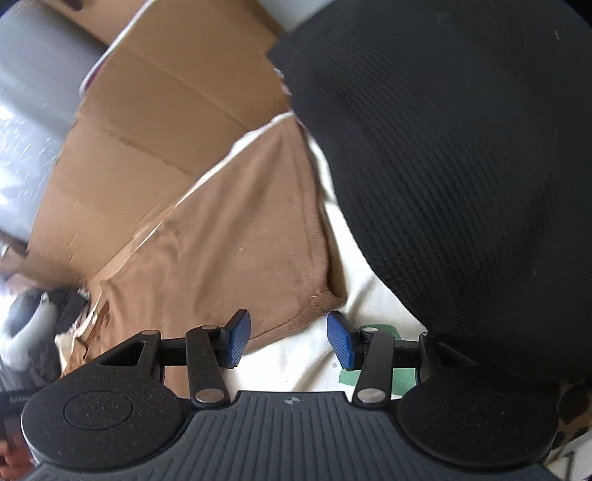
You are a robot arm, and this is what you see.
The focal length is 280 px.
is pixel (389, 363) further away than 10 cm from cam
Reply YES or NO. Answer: NO.
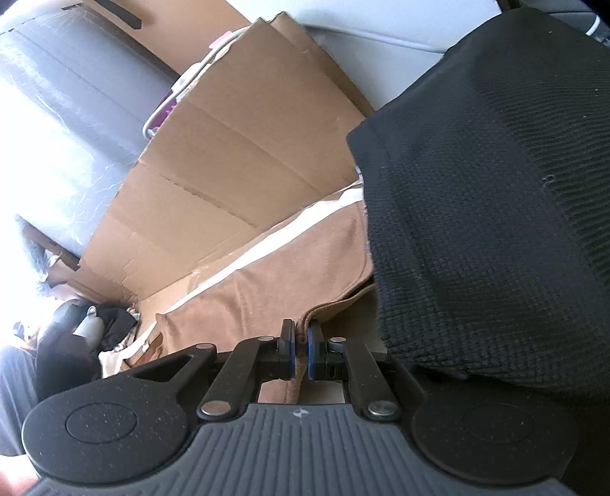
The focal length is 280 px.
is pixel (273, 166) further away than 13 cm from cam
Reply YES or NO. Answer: YES.
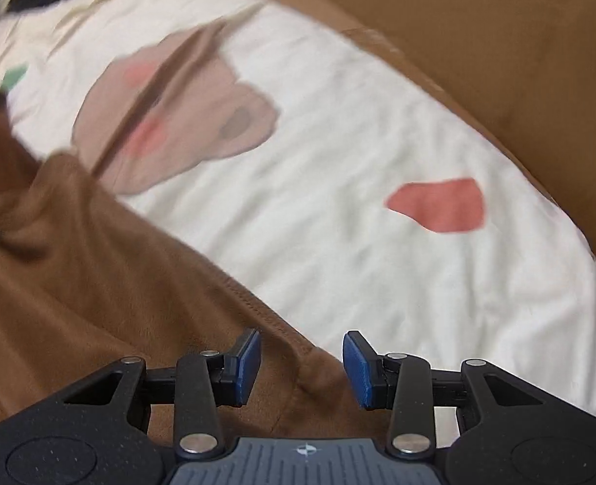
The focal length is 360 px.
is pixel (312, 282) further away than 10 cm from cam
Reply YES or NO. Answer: YES.
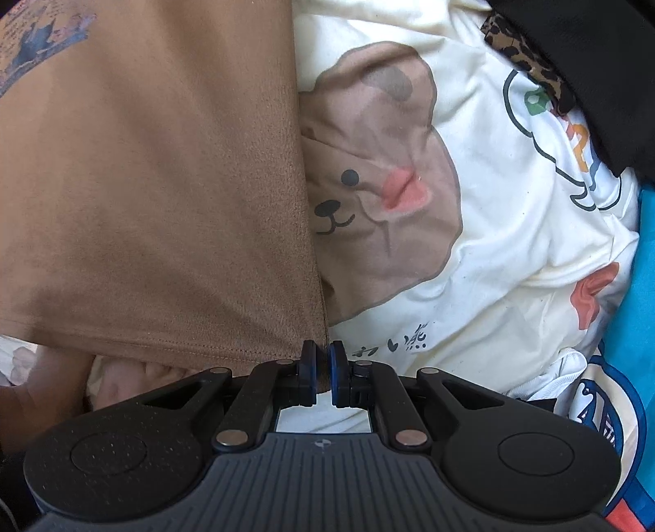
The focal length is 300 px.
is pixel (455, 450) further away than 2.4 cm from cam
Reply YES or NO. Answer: YES.
